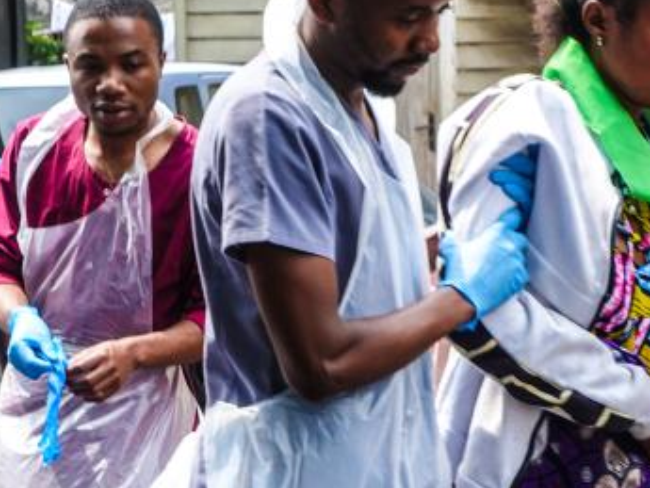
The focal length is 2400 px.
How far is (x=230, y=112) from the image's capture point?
3.57 m

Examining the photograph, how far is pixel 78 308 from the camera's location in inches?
192

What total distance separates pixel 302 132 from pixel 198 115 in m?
8.77

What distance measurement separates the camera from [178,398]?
4.96 metres

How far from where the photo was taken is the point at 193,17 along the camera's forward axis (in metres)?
24.6

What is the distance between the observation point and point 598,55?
156 inches

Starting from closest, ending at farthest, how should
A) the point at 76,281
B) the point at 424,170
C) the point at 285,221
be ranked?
the point at 285,221, the point at 76,281, the point at 424,170

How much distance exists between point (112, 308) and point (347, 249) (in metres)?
1.38

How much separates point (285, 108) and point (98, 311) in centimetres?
145

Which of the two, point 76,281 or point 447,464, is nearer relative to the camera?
point 447,464

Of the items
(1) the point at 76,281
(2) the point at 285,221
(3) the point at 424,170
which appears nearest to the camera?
(2) the point at 285,221

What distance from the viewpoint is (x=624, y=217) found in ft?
12.7

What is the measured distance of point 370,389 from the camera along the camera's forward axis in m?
3.57

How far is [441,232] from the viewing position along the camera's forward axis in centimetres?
398

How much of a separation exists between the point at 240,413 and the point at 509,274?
0.46 meters

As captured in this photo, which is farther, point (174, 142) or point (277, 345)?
point (174, 142)

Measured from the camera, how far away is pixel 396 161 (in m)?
3.75

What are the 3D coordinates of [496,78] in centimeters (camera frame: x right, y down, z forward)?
(157, -152, 2207)

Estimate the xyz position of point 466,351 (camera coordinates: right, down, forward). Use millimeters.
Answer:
(220, 167, 3741)

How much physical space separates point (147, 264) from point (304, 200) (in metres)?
1.44

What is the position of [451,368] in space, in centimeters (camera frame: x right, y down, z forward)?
(21, 21, 404)

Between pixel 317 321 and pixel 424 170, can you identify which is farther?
pixel 424 170
